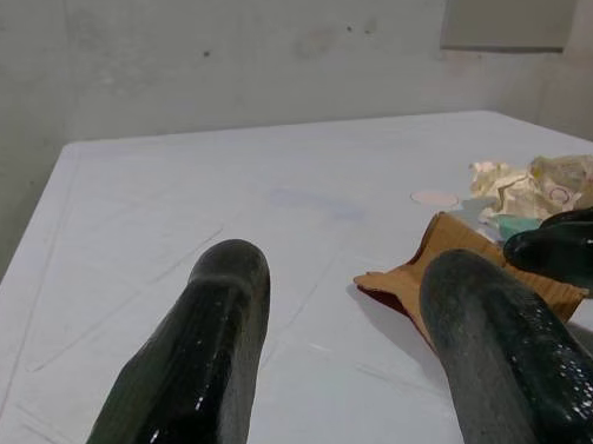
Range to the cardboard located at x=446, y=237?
32.7 cm
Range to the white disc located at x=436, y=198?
49.2 cm
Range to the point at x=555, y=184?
42.3 cm
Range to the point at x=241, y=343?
7.2 cm
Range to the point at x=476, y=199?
49.2 cm
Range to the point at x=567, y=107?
100.7 cm
